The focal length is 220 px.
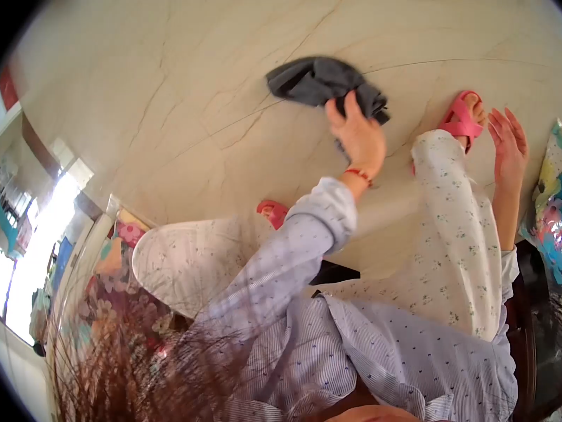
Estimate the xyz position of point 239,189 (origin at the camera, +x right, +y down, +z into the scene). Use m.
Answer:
(-0.115, -0.059, 0.597)

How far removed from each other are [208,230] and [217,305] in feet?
0.823

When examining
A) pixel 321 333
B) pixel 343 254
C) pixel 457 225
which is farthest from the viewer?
pixel 343 254

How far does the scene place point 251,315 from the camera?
20.8 cm

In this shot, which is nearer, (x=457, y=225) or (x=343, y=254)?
(x=457, y=225)

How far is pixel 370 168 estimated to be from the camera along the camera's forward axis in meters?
0.313

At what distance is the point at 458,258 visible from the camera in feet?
0.605

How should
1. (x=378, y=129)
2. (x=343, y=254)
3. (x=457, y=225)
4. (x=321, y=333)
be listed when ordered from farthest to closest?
(x=343, y=254), (x=378, y=129), (x=457, y=225), (x=321, y=333)

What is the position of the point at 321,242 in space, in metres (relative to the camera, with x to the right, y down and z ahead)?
(0.054, 0.042, 0.286)

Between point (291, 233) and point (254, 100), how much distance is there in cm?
27.7

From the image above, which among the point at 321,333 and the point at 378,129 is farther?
the point at 378,129

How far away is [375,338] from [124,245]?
89.3 centimetres

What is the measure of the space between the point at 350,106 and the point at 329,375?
36.5 centimetres

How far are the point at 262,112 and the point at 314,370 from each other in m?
0.429

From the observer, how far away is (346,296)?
38.3 cm

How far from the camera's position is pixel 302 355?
6.35 inches

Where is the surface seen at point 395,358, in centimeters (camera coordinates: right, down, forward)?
(11.0, 14.5, 15.5)

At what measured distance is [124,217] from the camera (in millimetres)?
749

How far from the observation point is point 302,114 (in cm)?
39.2

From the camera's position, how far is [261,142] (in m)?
0.473

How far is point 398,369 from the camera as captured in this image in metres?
0.145

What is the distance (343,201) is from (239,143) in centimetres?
30.1

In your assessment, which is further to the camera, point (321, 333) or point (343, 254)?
point (343, 254)
